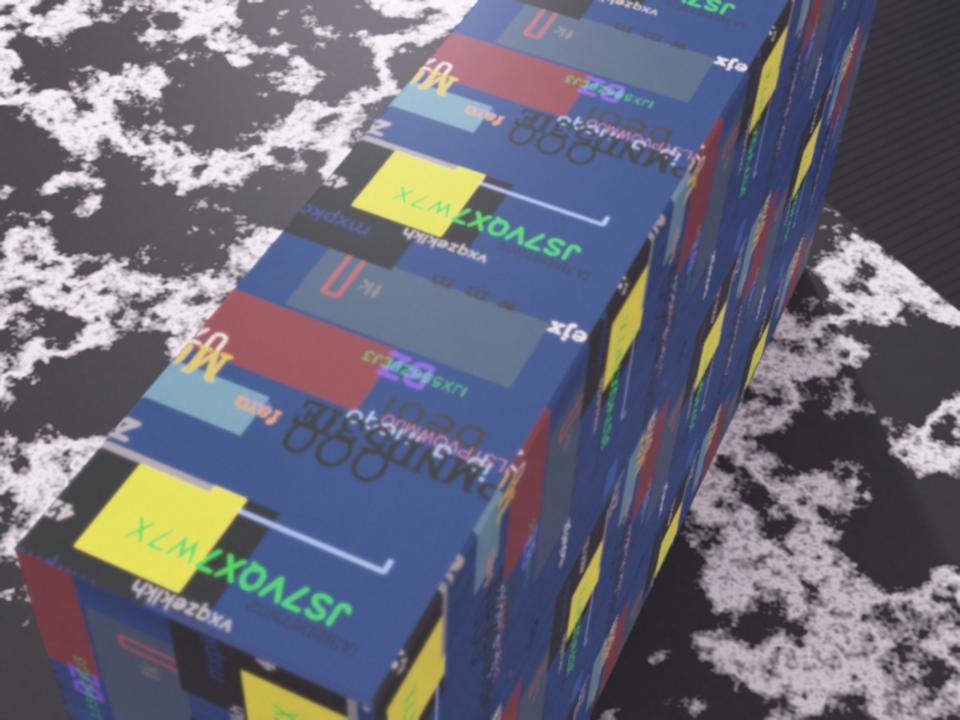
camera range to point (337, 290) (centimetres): 24.2
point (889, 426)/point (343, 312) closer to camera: point (343, 312)
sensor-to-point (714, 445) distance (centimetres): 44.8
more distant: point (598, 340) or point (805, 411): point (805, 411)
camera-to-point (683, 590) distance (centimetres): 42.6
